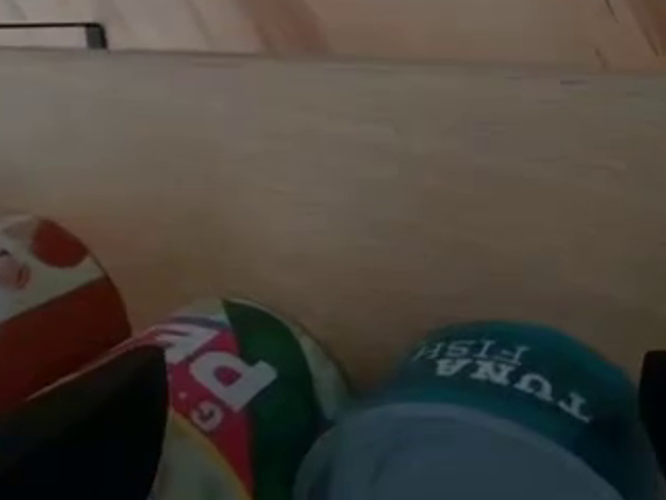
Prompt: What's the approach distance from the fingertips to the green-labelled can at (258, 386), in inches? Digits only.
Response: 0.5

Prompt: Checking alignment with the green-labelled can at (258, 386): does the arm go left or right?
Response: left

